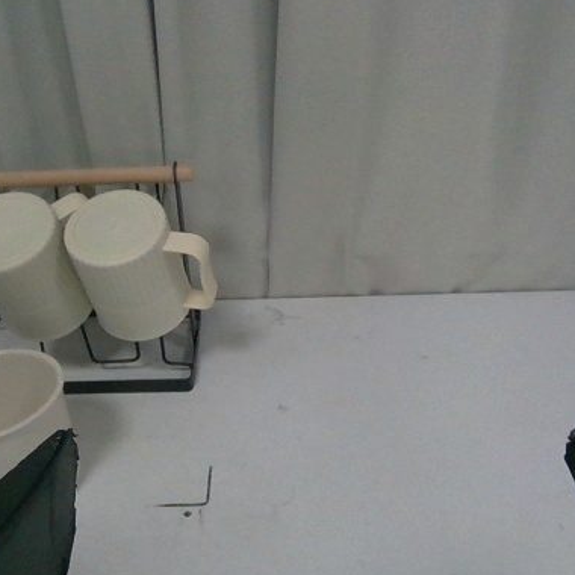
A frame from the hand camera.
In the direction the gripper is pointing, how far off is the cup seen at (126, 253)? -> About 30cm.
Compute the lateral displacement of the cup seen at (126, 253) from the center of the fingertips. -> 10cm to the left.
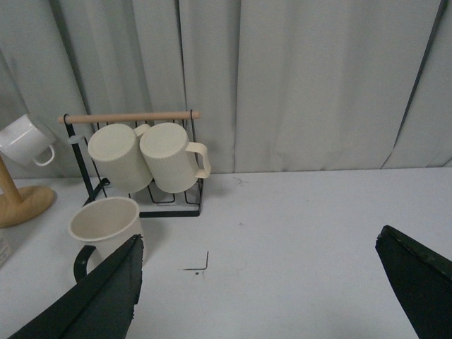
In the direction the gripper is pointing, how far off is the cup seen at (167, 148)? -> About 31cm.
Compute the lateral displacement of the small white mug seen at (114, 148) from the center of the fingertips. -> 18cm to the left.
